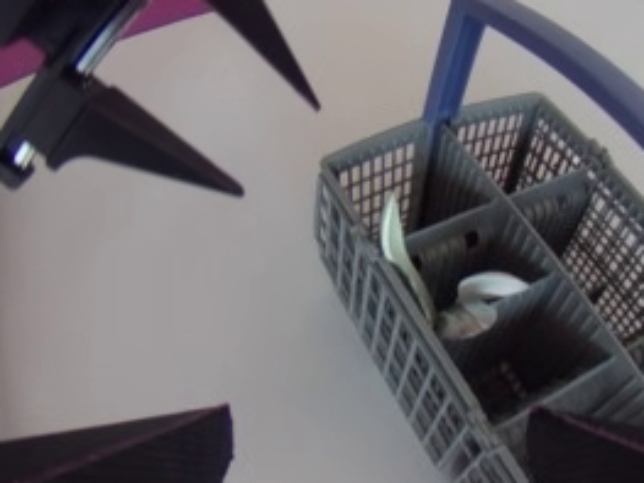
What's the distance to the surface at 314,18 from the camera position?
58.6 cm

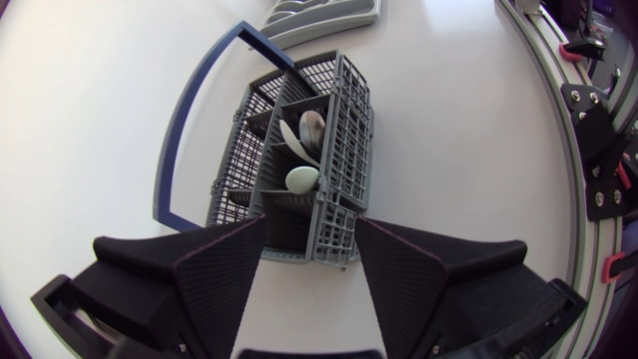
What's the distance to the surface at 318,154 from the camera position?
21.0 cm

